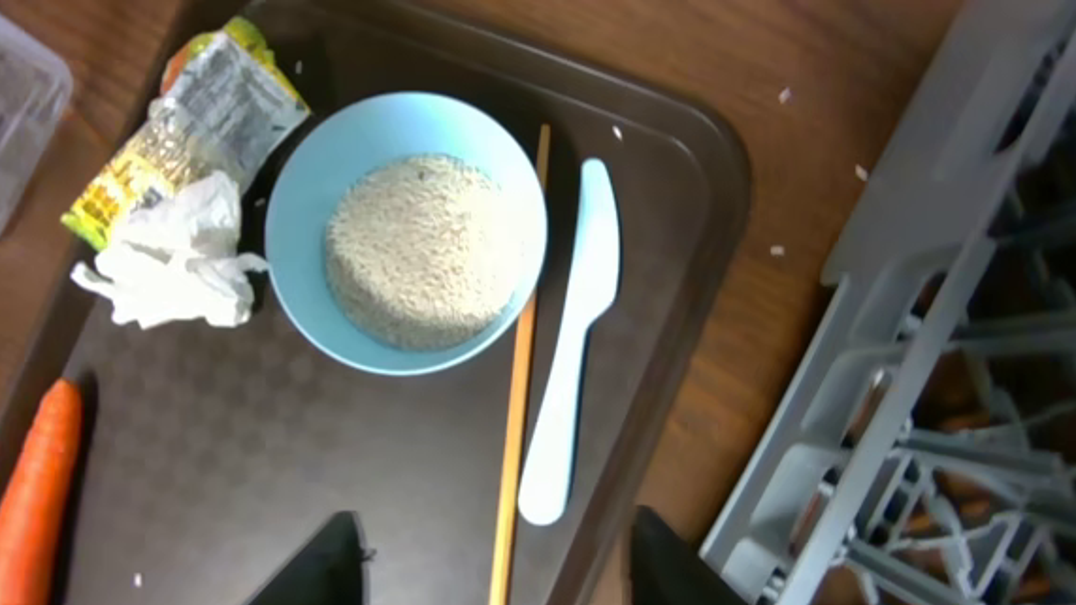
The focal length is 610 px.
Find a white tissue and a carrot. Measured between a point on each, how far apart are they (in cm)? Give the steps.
White tissue: pixel (170, 272), depth ≈ 27.9 cm
Carrot: pixel (10, 585), depth ≈ 28.4 cm
Offset across the image ≈ 16.6 cm
Depth offset = 28.4 - 27.9 = 0.5 cm
Distance = √(offset across the image² + depth offset²) = √(16.6² + 0.5²) = 16.6 cm
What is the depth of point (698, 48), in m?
0.299
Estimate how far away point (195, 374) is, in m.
0.308
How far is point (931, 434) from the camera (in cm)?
25.8
